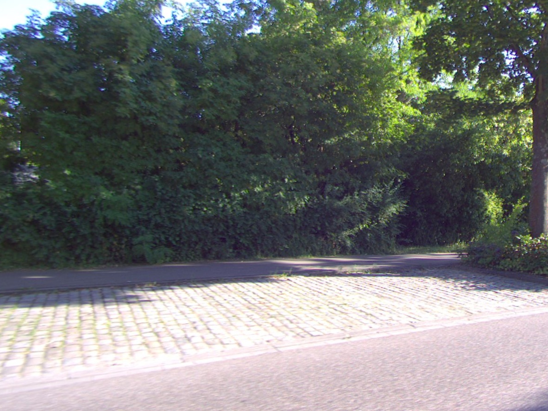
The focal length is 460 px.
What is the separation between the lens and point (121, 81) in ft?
34.9

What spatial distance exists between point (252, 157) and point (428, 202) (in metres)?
8.10

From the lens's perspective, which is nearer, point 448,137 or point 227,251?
point 227,251

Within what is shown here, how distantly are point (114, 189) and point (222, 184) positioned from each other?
8.50 ft

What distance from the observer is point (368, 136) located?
14252mm

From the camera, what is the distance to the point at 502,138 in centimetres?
1907

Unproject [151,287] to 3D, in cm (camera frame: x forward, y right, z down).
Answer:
(878, -217, 142)

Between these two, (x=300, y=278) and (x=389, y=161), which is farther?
(x=389, y=161)

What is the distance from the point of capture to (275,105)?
48.6 feet

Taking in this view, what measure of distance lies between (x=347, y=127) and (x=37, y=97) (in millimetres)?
7748

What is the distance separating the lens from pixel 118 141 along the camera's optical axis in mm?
11333

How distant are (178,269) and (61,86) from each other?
4.55m

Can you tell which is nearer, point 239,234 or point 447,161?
point 239,234

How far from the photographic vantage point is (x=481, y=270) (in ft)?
34.9

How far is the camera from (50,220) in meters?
11.0

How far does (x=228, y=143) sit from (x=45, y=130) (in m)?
4.11

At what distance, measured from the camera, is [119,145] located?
11318mm

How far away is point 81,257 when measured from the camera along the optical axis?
11.3 metres

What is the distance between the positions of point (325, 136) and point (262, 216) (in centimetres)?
297

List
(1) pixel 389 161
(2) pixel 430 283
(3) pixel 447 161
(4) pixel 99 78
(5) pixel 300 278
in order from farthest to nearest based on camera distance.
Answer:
(3) pixel 447 161
(1) pixel 389 161
(4) pixel 99 78
(5) pixel 300 278
(2) pixel 430 283

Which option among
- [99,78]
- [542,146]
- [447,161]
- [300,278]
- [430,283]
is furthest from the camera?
[447,161]

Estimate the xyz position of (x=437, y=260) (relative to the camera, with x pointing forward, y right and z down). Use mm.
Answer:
(12136, 4508, 1468)

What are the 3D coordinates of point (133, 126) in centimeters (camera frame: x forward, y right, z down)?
(1104, -314, -174)
